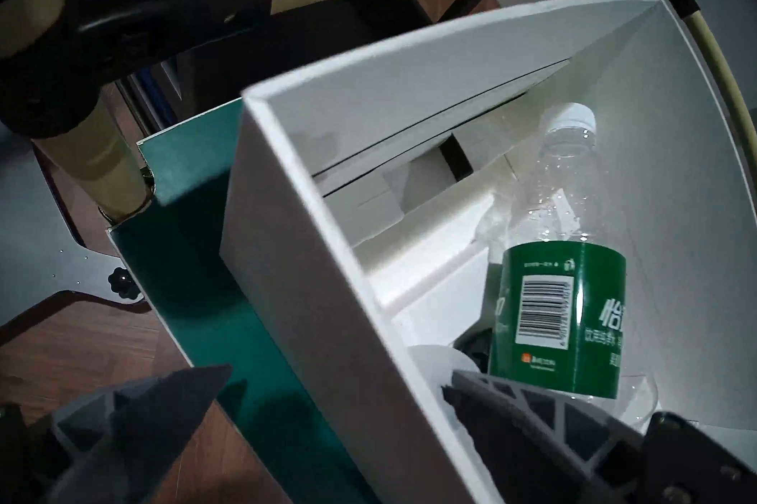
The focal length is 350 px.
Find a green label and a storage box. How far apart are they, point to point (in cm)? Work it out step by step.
Green label: pixel (560, 307), depth ≈ 14.2 cm
Storage box: pixel (605, 52), depth ≈ 15.7 cm
Difference across the image ≈ 14.3 cm
Depth difference = 15.7 - 14.2 = 1.5 cm
Total distance = √(difference across the image² + depth difference²) = √(14.3² + 1.5²) = 14.4 cm
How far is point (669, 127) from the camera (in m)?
0.150
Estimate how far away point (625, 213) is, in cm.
19.9
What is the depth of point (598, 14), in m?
0.106
